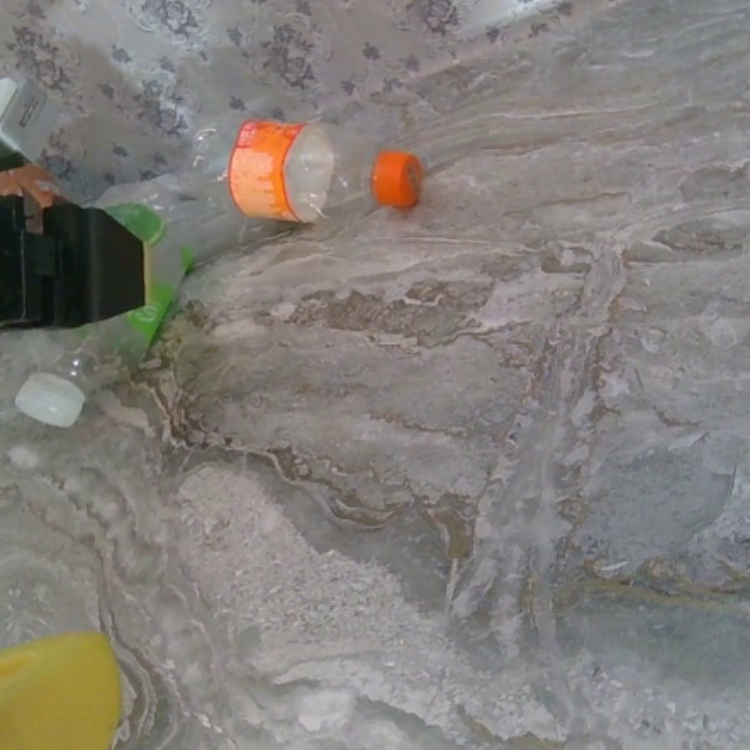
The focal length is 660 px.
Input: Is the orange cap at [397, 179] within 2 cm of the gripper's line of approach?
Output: No.
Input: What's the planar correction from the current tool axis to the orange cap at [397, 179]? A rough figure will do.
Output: 2 cm to the left, 3 cm up.
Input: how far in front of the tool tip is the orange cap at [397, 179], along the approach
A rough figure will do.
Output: 32 cm.
